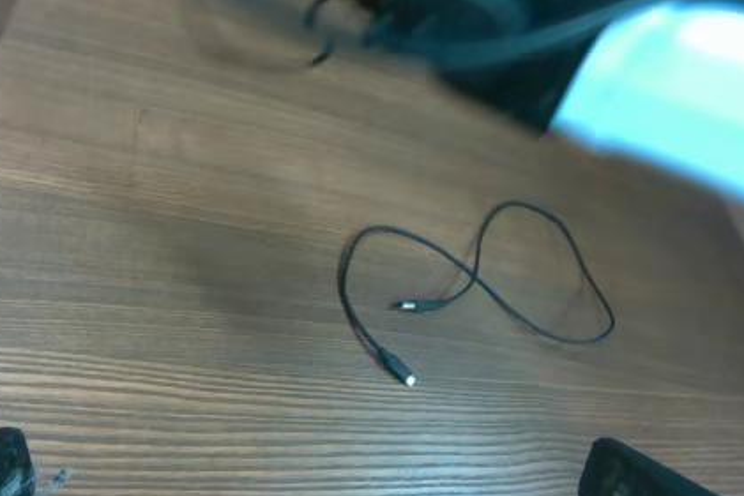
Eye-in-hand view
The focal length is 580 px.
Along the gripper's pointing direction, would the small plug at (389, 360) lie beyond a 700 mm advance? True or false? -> false
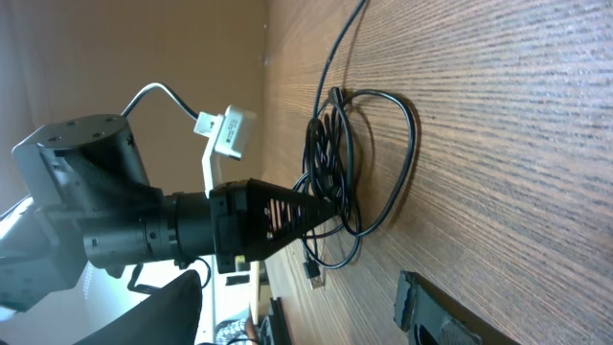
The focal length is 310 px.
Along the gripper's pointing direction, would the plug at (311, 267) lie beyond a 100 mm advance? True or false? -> true
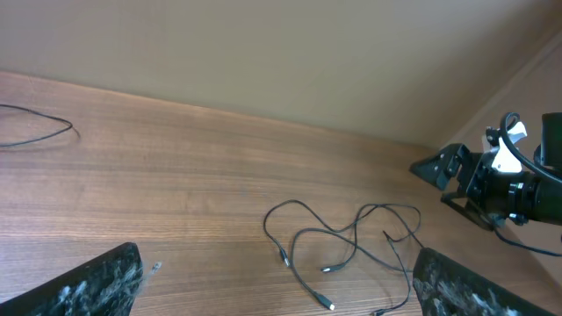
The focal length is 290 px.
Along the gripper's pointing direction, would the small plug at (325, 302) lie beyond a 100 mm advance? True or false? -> true
